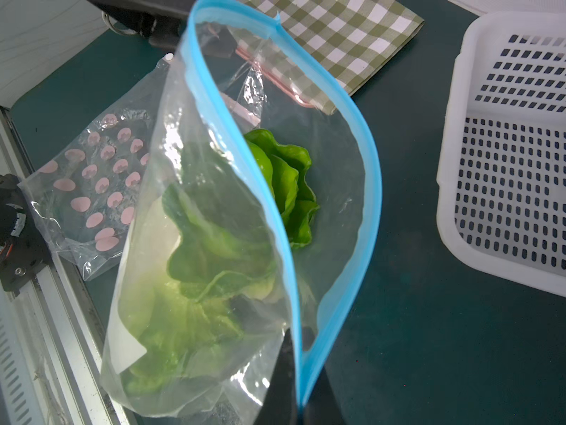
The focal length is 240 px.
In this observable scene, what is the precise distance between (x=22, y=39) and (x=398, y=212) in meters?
0.767

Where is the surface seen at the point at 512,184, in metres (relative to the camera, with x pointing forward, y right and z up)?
(0.291, 0.295, 0.033)

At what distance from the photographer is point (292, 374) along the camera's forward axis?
0.073 metres

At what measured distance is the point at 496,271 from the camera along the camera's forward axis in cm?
18.5

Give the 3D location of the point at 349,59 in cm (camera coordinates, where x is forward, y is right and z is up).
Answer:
(38.6, 11.1, 23.6)

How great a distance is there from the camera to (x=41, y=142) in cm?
47.4

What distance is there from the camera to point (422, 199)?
1.018 ft

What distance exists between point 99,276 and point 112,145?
0.213m

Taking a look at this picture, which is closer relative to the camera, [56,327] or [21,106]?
[56,327]

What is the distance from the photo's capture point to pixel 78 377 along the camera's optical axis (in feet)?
1.076

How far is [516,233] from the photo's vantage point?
275 mm

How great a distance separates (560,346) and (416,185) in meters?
0.215

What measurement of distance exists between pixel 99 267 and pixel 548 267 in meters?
0.584

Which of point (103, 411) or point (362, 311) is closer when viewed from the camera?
point (362, 311)

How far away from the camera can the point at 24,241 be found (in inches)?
15.48

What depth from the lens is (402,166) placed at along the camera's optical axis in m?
0.328

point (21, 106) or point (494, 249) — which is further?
point (21, 106)

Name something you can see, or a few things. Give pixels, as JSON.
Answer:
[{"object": "chinese cabbages", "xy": [211, 256]}]
